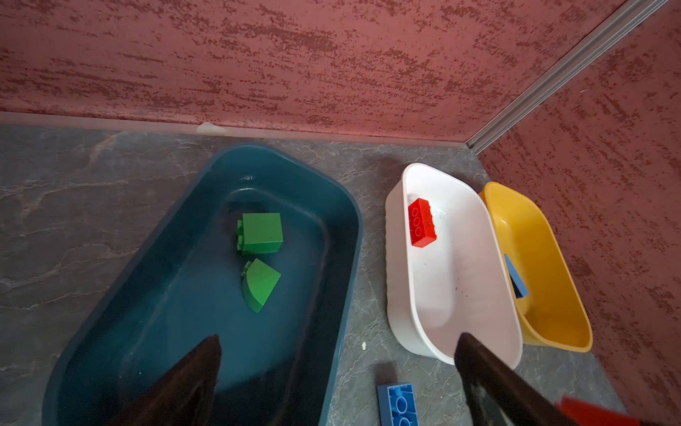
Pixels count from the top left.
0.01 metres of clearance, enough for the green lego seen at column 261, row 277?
No.
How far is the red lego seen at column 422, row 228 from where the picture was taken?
0.347 metres.
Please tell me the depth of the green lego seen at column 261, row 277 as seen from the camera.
0.223 metres.
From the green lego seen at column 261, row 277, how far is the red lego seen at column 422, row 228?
0.232 metres.
